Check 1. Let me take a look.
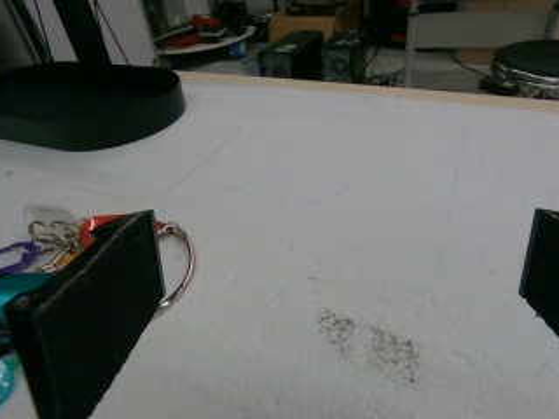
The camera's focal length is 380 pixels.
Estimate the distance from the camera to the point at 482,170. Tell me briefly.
Around 0.283 m.
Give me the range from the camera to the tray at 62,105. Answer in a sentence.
The depth is 0.483 m.
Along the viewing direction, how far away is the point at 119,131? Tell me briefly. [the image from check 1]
Around 0.368 m.
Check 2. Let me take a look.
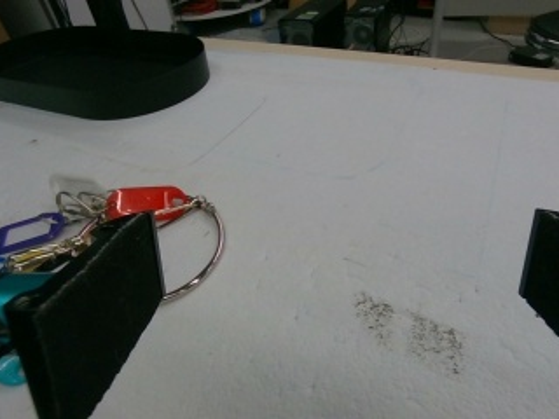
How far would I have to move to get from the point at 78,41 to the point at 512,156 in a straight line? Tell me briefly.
Best guess: 0.546 m.
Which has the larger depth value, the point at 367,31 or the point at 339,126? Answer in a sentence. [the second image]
The farther one is the point at 367,31.
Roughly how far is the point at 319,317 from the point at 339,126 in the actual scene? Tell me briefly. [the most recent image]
Roughly 0.180 m in a straight line.
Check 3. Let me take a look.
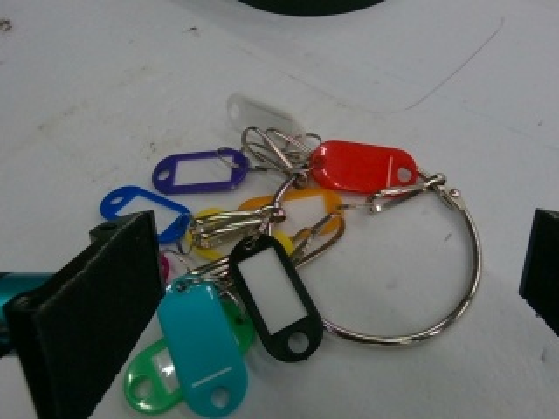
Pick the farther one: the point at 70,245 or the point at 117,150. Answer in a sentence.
That's the point at 117,150.
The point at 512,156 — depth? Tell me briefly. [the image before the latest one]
Looks like 0.255 m.
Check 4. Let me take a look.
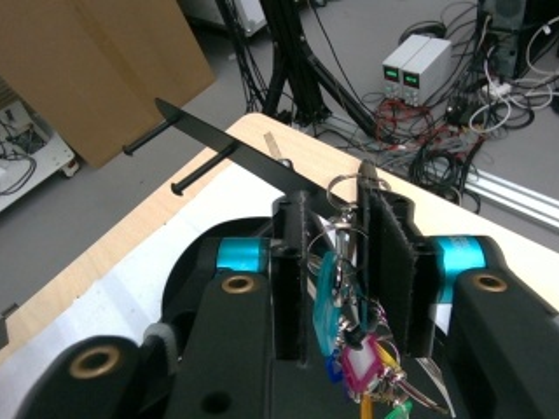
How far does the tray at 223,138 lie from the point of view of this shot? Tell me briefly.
Close to 0.226 m.
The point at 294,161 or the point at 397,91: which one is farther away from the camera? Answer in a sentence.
That would be the point at 397,91.
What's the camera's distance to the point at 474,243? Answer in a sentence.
Its depth is about 0.078 m.
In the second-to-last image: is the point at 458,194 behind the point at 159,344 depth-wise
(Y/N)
Y
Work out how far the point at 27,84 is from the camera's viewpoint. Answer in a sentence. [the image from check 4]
The camera is 1.470 m from the point at 27,84.
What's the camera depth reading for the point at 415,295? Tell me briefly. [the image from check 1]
0.197 m from the camera.
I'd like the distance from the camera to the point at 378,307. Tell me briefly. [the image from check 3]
Around 0.140 m.
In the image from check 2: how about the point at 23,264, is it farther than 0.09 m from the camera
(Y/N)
Y
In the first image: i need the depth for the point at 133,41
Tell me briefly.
2.190 m or so.
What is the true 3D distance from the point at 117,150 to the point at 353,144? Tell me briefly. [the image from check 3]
Estimated: 0.124 m.
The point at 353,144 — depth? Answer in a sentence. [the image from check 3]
The depth is 0.167 m.
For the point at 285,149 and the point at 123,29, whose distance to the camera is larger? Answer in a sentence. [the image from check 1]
It's the point at 123,29.
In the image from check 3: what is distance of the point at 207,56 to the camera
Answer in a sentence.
I'd estimate 0.249 m.
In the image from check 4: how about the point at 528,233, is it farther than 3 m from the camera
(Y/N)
N
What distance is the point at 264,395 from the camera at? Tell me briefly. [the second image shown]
Roughly 0.156 m from the viewpoint.
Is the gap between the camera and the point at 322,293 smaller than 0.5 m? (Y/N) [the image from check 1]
Y
